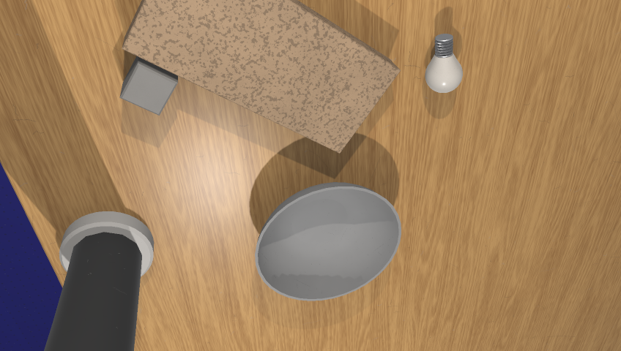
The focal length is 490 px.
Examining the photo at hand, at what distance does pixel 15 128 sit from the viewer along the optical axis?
423 mm

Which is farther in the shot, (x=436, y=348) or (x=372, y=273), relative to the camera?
(x=436, y=348)

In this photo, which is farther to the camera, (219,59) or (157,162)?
(157,162)

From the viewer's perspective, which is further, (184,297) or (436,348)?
(436,348)

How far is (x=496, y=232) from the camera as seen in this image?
64.6 centimetres

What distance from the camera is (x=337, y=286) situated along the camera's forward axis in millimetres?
575

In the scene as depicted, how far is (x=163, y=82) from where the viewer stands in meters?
0.40

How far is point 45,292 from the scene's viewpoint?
1.51 metres

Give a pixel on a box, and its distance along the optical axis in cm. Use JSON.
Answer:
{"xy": [267, 61], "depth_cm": 40.8}

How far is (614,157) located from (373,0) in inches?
15.74

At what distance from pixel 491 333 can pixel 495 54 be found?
486 mm

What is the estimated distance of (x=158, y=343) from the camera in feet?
2.02

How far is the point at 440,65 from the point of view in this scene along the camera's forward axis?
455 mm

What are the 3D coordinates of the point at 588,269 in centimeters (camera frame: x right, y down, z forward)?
(42.4, 14.4, 74.3)

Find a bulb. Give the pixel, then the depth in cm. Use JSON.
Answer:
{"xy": [444, 66], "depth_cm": 45.4}

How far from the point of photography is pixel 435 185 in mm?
574

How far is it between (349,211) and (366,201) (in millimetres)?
28

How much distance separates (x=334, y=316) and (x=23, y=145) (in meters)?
0.43

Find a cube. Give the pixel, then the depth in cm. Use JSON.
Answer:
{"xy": [148, 85], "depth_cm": 39.5}

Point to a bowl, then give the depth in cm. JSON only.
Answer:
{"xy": [327, 241], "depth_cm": 57.9}

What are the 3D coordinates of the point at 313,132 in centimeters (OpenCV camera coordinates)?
(0.2, -4.0, 45.8)
